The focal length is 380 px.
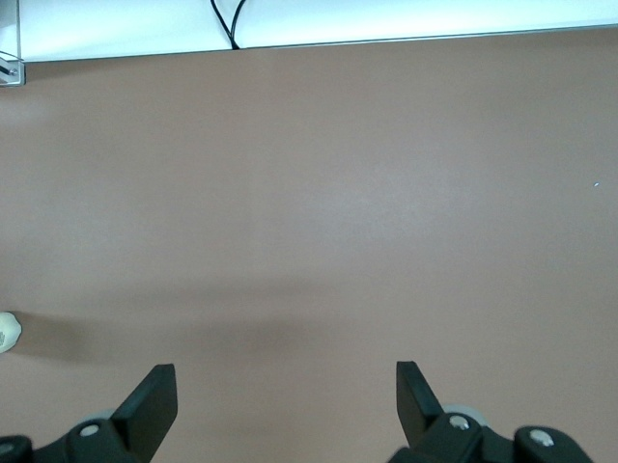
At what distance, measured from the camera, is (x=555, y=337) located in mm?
620

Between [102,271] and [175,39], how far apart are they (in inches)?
16.60

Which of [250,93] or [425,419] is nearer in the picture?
[425,419]

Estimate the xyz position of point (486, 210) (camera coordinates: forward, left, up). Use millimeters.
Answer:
(626, -294, 38)

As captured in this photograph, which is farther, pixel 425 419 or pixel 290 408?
pixel 290 408

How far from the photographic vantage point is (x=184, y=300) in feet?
2.127

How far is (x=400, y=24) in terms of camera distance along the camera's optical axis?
0.618 metres

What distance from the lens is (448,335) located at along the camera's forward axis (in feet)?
2.059

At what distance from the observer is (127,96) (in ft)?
2.149

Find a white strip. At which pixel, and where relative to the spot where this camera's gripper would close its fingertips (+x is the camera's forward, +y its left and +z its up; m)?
(386, 19), offset (0.450, -0.136, 0.413)

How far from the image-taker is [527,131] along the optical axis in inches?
24.53

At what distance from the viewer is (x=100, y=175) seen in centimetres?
65.7

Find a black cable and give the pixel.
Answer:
[233,40]

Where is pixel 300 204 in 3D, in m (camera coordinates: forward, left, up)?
(0.641, 0.018, 0.048)

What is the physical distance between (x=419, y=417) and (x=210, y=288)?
57.1cm

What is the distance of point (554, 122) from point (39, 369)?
991mm

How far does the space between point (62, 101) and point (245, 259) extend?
43.5 cm

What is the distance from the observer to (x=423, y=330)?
62.9 cm
